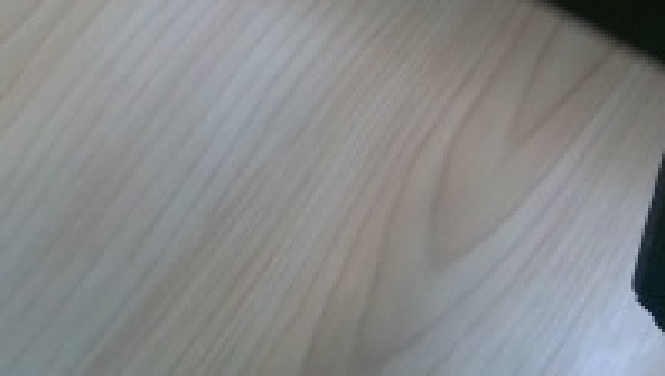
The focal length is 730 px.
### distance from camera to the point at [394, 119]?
It's roughly 0.183 m from the lens.

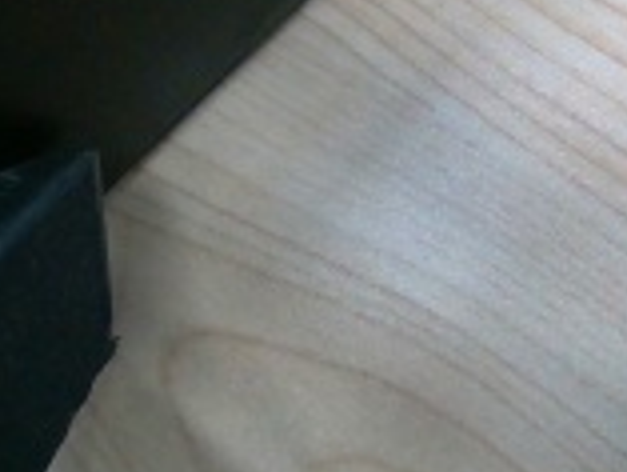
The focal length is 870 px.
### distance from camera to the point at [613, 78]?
It's roughly 0.114 m from the lens.

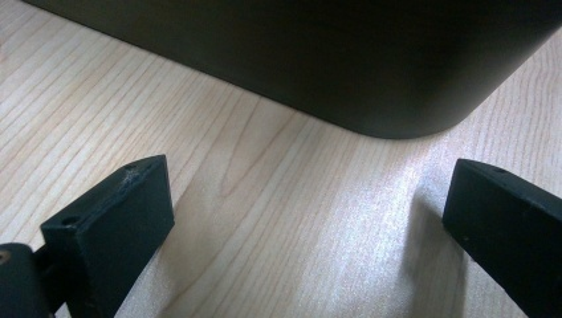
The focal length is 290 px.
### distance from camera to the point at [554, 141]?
It's roughly 0.108 m from the lens.

